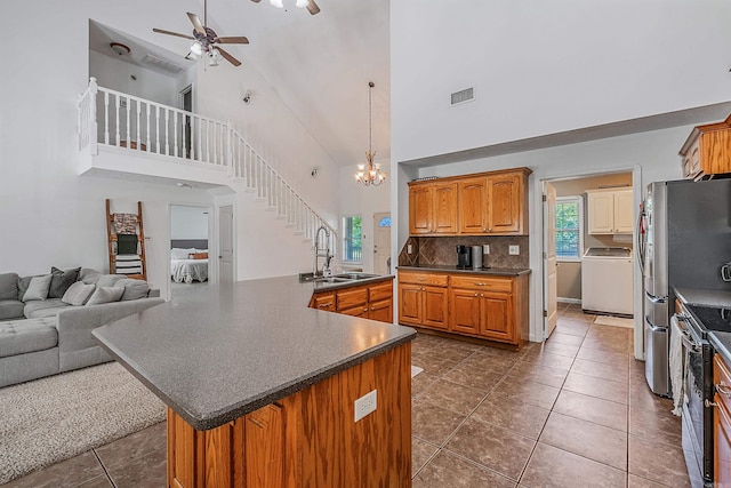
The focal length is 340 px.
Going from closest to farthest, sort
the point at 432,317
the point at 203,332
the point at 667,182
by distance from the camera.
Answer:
1. the point at 203,332
2. the point at 667,182
3. the point at 432,317

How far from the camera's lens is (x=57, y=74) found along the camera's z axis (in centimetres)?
527

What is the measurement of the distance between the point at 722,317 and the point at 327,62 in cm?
672

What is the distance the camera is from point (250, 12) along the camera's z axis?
253 inches

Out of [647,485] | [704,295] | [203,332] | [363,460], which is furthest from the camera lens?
[704,295]

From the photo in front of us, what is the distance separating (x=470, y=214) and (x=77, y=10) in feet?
23.0

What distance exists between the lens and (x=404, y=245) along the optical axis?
509cm

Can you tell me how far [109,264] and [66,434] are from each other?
4249 mm

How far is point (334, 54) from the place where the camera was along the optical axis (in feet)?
20.8

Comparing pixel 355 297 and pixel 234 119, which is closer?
pixel 355 297

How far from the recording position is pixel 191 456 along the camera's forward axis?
1362 mm

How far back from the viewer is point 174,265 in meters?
9.76

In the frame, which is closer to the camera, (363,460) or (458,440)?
(363,460)

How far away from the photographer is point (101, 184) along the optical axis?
5668 millimetres

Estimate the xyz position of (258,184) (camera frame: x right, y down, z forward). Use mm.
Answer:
(-2216, -1233, 6969)

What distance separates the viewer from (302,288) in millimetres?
2893

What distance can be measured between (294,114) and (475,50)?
5.27 metres

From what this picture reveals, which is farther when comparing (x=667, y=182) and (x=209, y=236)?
(x=209, y=236)

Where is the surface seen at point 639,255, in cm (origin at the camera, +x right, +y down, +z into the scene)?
(290, 12, 356)

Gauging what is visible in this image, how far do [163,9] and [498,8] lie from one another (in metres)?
6.10

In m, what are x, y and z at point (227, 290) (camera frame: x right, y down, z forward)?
(-1.14, 0.39, 2.78)

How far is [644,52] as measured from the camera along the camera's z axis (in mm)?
3078

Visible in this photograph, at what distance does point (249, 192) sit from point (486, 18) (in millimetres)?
4875
